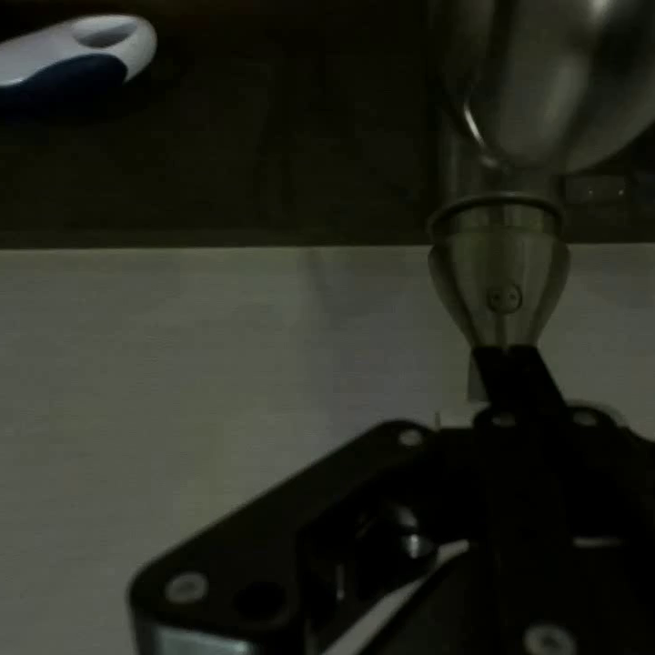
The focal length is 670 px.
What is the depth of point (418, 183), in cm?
34.4
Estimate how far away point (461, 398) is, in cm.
33.2
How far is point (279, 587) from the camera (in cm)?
8.7
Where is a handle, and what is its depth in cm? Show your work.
Location: (75, 60)
Edges: (15, 39), (20, 107)
Size in pixels = sqrt((20 - 15)**2 + (107 - 39)**2) = 68 px
Physical size ~ 2.9 cm
Distance = focal length * physical size / size in pixels = 670 * 2.9 / 68 = 28.6 cm
